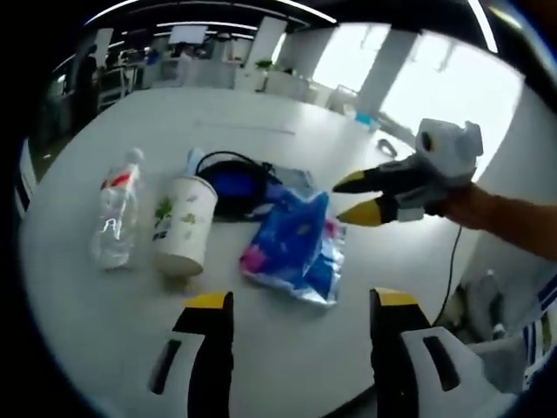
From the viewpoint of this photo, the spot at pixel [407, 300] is 85 millimeters away.
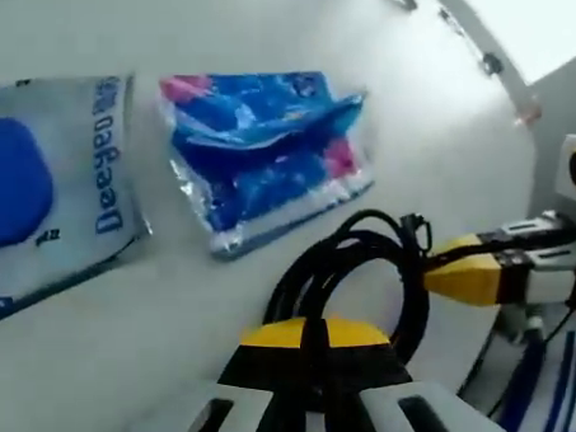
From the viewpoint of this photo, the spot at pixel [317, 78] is 192 millimeters away.
